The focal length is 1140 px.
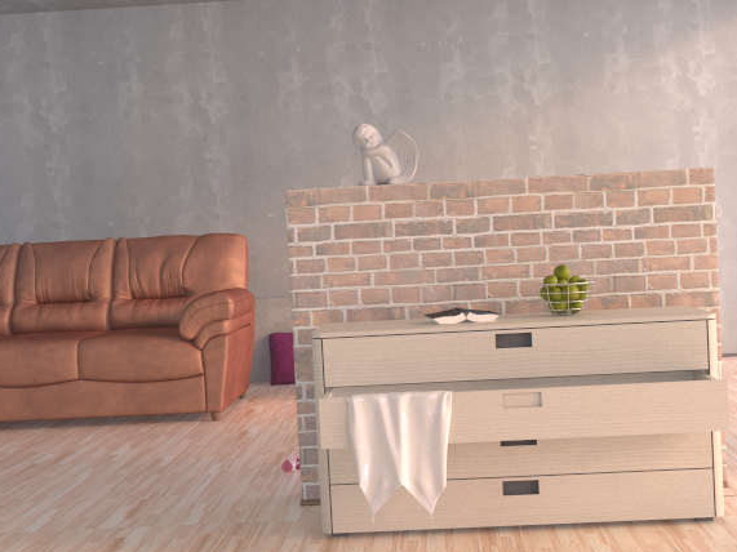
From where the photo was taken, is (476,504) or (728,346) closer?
(476,504)

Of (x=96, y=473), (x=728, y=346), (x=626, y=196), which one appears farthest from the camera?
(x=728, y=346)

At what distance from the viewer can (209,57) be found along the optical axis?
7460 millimetres

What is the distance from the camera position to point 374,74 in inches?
292

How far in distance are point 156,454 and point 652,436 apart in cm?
240

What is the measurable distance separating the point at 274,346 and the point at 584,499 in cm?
408

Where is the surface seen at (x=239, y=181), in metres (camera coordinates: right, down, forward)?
(-0.84, -0.62, 7.48)

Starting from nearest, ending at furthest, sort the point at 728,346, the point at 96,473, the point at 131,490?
1. the point at 131,490
2. the point at 96,473
3. the point at 728,346

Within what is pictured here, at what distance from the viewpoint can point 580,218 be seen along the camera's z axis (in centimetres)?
376

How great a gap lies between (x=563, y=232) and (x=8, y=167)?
192 inches

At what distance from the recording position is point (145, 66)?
7.48 m

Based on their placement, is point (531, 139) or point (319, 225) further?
point (531, 139)

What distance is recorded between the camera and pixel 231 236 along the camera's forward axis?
659 centimetres

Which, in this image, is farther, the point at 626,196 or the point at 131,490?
the point at 131,490

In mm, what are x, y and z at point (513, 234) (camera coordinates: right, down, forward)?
(477, -138, 3770)

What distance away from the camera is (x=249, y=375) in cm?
662

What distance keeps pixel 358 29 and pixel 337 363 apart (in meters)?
4.46

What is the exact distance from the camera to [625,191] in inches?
148

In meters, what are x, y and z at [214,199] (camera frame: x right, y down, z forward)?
(-1.00, -0.50, 7.49)

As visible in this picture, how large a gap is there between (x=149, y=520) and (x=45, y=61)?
15.0ft

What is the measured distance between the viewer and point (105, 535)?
3575 millimetres

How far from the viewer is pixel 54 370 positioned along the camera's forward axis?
5792 mm

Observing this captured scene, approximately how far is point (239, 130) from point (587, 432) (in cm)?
478
